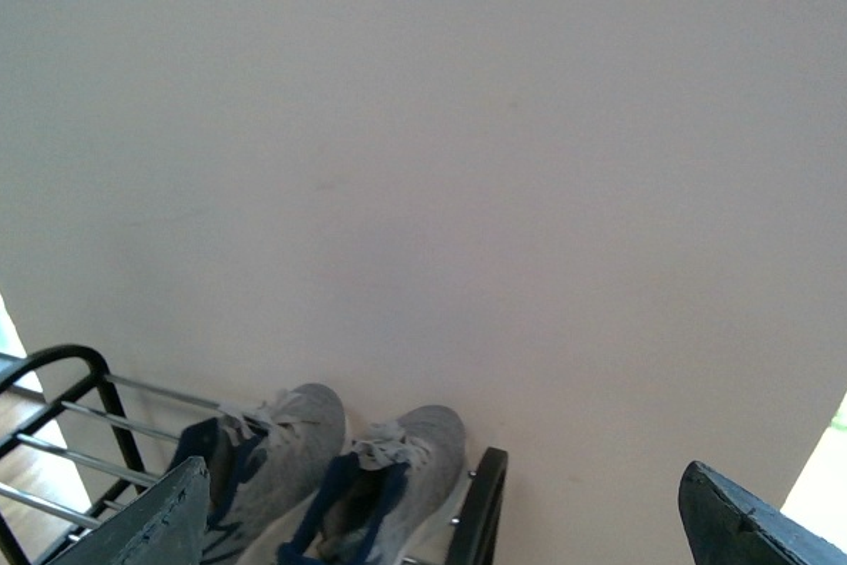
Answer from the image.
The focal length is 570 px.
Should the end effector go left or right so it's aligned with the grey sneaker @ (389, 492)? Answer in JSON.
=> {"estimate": "left"}
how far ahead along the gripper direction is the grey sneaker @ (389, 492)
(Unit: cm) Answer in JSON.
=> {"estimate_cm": 21.1}
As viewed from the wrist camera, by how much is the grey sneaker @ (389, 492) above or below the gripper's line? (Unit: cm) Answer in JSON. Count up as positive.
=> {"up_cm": -20.9}
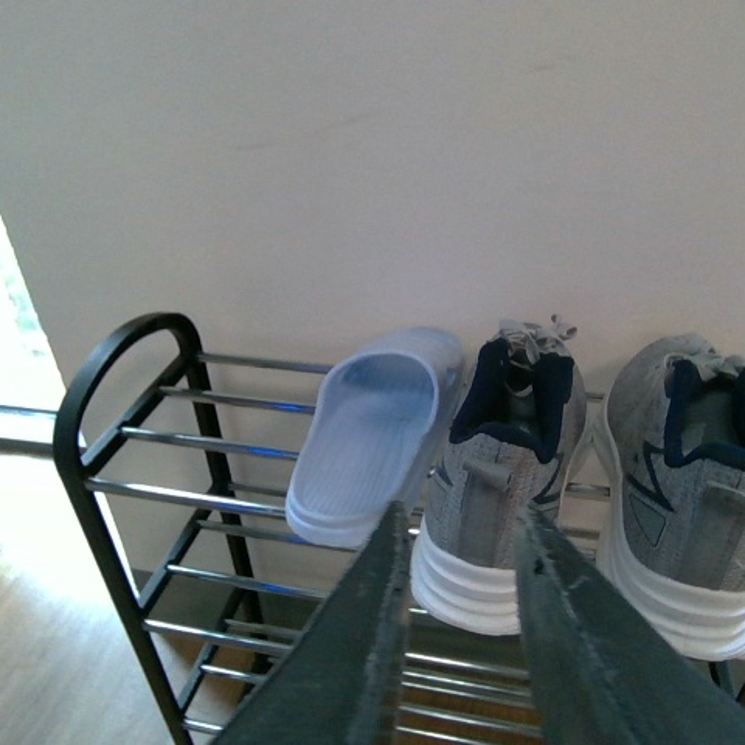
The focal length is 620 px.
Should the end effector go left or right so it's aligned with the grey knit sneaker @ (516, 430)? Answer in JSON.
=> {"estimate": "right"}
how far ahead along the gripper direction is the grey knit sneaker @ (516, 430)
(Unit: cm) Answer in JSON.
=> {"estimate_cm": 15.7}
